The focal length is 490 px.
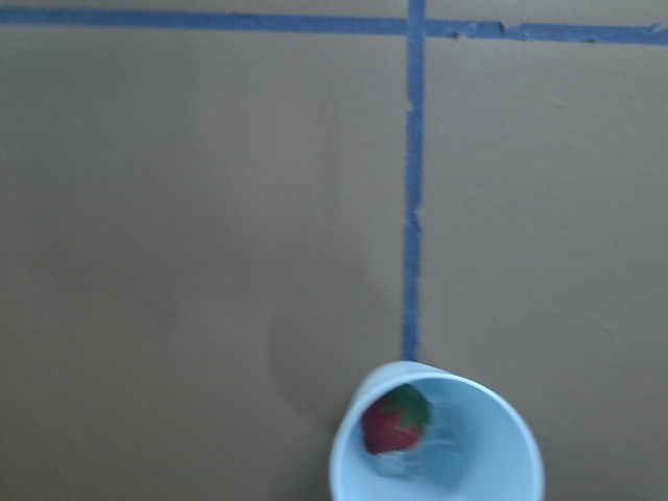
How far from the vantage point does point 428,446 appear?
0.253m

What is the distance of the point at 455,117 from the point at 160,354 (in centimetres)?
20.8

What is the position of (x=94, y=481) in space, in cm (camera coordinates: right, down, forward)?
(-13.0, 12.4, 26.2)

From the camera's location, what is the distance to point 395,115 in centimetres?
26.9

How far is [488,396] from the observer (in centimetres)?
18.5

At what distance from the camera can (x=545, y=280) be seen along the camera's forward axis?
0.870ft

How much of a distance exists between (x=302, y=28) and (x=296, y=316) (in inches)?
6.31

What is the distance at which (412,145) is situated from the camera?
268 millimetres

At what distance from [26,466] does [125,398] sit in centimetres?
6.6

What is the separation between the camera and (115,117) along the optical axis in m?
0.270

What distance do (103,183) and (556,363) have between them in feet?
0.877

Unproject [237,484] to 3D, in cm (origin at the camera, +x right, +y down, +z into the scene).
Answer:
(-5.2, 12.5, 26.2)

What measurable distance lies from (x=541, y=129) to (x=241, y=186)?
0.552 feet

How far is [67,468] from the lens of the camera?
26.2 cm

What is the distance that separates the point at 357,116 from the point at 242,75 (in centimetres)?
6.8

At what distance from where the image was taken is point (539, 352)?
26.3 centimetres

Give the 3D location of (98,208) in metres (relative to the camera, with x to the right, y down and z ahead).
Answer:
(-0.130, -0.025, 0.268)

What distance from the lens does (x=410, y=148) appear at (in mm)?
268
